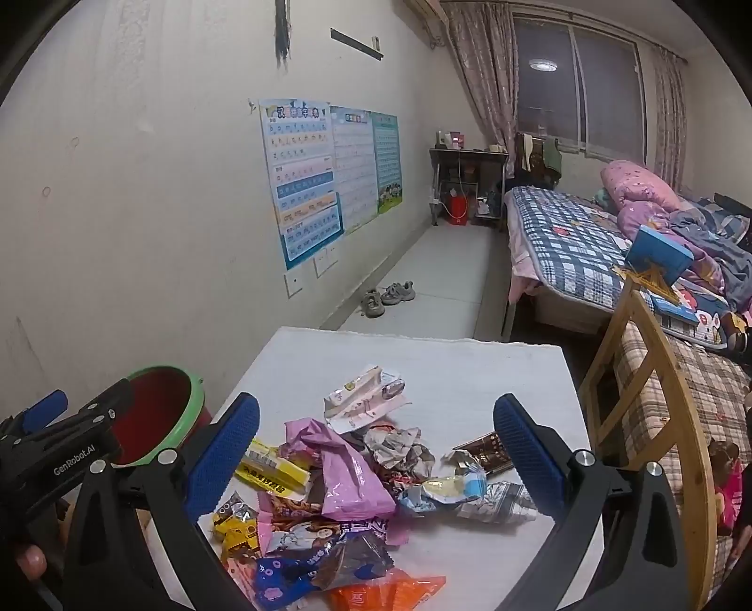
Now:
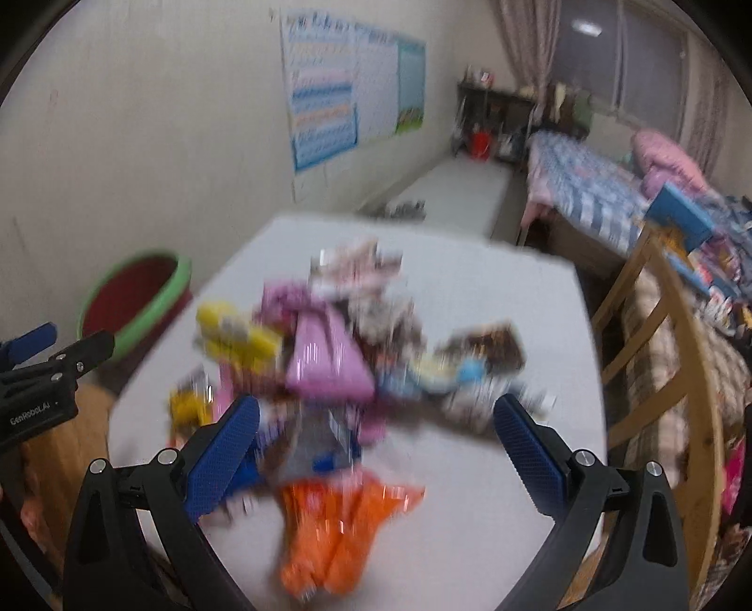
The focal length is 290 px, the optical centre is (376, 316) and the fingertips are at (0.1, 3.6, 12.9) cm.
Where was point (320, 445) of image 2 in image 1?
[360, 561]
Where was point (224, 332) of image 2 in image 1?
[252, 462]
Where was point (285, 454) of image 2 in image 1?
[332, 570]
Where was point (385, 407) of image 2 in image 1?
[406, 518]
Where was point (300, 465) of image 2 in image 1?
[345, 576]
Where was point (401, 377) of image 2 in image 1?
[417, 497]
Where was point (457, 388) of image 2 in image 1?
[465, 498]
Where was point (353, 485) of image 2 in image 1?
[387, 582]
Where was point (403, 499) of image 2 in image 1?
[429, 588]
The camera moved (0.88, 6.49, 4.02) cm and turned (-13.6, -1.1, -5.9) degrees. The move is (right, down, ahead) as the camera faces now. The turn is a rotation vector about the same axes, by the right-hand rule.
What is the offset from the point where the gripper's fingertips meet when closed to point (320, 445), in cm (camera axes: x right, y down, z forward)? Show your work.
Same point in image 1: (360, 561)
Lens distortion: too large to triangulate
Depth ≈ 17.6 cm
Right of the camera ≈ -3.7 cm
Down from the camera ≈ 8.5 cm
Offset = (right, down, depth) − fingertips = (-3.7, 8.5, 17.6) − (0.1, 3.6, 12.9) = (-3.8, 4.9, 4.7) cm
Would closing now pinch that exact spot? no
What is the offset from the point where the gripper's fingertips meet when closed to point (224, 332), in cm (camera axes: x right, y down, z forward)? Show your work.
Same point in image 1: (252, 462)
Lens distortion: too large to triangulate
Depth ≈ 27.4 cm
Right of the camera ≈ -16.0 cm
Down from the camera ≈ 1.7 cm
Offset = (right, down, depth) − fingertips = (-16.0, 1.7, 27.4) − (0.1, 3.6, 12.9) = (-16.1, -1.9, 14.5) cm
Would closing now pinch that exact spot? no
